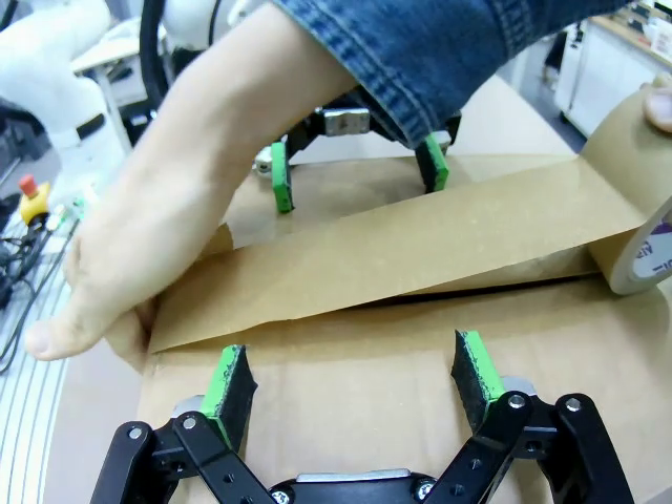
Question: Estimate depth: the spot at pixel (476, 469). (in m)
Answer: 0.072

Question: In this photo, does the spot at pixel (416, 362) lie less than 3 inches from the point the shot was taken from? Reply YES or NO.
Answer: NO

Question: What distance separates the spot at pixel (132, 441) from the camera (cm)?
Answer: 8.4

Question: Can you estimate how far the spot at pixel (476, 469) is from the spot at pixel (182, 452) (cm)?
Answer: 7.4

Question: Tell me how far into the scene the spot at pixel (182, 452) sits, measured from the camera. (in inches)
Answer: 3.5

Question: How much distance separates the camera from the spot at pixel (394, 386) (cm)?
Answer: 15.0

